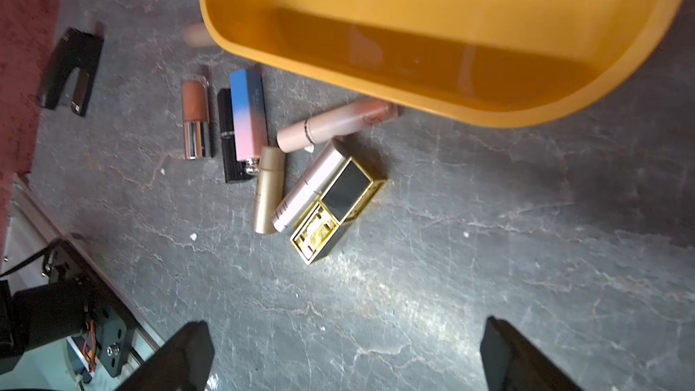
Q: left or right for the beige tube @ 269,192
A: left
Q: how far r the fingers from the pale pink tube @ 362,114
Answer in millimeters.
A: 139 millimeters
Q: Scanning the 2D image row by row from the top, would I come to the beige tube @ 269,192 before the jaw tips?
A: yes
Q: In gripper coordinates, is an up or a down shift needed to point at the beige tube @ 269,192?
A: down
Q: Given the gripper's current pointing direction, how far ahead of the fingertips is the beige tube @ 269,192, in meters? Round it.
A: 0.15 meters
